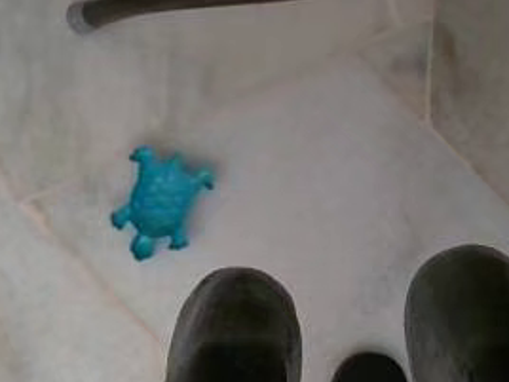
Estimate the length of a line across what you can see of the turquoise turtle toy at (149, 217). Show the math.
True span ≈ 8.8 cm
Endpoints: (133, 255), (178, 156)
Apparent span = √((178 − 133)² + (255 − 156)²) = 109 px
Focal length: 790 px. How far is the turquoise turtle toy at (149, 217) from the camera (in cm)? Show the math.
Depth = focal length × true span / apparent span = 790 × 8.8 / 109 = 63.8 cm
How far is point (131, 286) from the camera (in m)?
0.645
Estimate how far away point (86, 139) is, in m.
0.651
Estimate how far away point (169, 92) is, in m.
0.652
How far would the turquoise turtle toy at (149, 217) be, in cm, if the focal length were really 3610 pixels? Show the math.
Depth = focal length × true span / apparent span = 3610 × 8.8 / 109 = 291.4 cm
